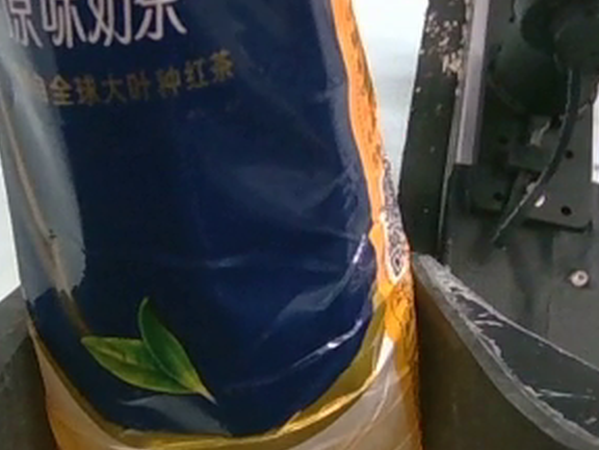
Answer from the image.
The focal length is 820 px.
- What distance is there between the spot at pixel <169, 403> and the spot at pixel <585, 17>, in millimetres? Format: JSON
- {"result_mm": 361}
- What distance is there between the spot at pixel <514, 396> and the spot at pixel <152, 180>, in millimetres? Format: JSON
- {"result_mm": 44}
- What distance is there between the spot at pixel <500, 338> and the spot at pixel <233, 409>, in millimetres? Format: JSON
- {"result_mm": 34}
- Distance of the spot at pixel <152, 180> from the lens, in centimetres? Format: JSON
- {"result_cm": 8.4}
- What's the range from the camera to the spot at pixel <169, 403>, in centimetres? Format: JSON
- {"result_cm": 10.2}
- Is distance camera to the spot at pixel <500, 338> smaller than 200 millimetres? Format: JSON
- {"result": true}
